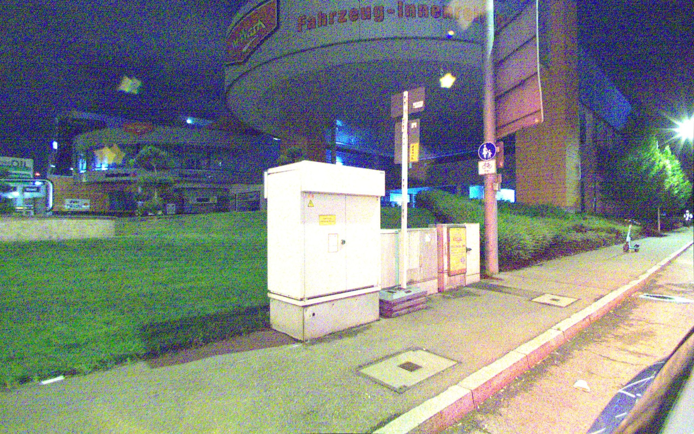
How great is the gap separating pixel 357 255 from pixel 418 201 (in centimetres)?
1515

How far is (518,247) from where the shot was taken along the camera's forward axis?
9.33 meters

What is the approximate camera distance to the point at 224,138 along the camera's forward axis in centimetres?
5019

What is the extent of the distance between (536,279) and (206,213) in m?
10.8

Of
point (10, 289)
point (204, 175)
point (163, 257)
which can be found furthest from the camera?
point (204, 175)

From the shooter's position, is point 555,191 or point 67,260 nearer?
point 67,260

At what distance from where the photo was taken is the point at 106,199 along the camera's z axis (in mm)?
56344

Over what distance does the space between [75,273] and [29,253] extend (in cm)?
97

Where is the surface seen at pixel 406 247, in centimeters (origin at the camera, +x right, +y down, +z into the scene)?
(103, 54, 577)

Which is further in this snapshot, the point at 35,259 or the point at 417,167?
the point at 417,167

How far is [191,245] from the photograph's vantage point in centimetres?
726

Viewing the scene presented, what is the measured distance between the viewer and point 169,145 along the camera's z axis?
5319 centimetres

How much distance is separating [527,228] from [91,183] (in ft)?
206

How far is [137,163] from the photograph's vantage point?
12063mm

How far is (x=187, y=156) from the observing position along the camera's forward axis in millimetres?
59423

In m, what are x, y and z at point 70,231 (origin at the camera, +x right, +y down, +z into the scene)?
(-5.10, 0.34, 6.73)

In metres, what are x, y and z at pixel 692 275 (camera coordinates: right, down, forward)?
(8.55, 1.48, 8.77)

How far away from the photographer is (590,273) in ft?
26.8

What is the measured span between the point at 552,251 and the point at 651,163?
24321 mm

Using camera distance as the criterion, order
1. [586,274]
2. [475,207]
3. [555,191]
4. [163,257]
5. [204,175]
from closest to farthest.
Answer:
[163,257] < [586,274] < [475,207] < [555,191] < [204,175]

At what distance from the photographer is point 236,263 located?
6617 millimetres

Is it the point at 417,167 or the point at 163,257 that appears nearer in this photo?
the point at 163,257

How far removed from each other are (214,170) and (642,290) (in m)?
48.9
